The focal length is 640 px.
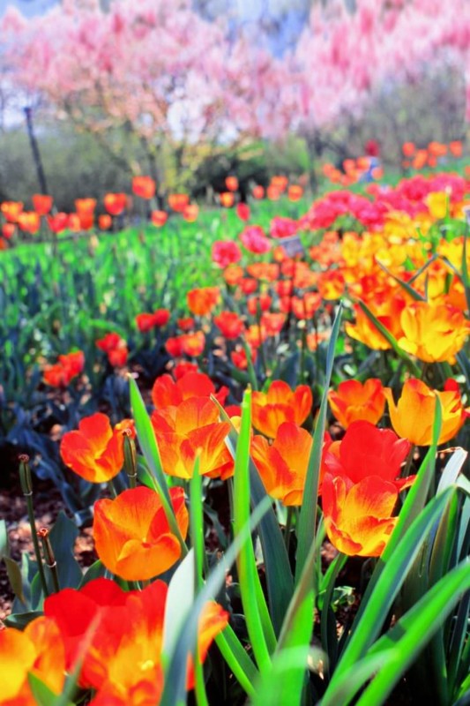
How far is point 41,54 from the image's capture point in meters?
10.6

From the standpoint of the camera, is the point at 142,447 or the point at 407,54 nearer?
the point at 142,447

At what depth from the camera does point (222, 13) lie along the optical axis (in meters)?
11.0

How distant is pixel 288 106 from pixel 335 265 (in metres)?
8.82

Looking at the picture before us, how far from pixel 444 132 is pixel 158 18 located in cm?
809

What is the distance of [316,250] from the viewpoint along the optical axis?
2.63m

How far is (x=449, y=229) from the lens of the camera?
7.22 feet

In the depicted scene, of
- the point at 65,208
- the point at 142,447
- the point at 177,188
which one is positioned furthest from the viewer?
the point at 65,208

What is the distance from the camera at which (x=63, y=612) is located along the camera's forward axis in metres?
0.51

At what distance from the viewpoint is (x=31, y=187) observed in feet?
38.8

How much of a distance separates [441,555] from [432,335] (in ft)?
1.26

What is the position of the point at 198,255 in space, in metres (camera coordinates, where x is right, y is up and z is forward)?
(-0.25, 0.66, 4.34)

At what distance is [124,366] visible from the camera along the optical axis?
253 cm

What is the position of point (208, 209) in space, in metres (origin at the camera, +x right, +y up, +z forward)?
(-0.36, 1.95, 8.68)

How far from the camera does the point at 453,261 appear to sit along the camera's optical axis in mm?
1602

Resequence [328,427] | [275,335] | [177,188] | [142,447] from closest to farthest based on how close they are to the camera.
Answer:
[142,447] → [328,427] → [275,335] → [177,188]

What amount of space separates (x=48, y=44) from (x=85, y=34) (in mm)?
1020

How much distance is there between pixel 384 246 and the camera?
204 centimetres

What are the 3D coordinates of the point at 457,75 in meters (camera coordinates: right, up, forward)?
(4.96, 6.20, 14.26)

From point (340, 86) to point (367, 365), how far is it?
10290mm

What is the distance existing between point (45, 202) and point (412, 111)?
1385 cm

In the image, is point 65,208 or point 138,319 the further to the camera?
point 65,208
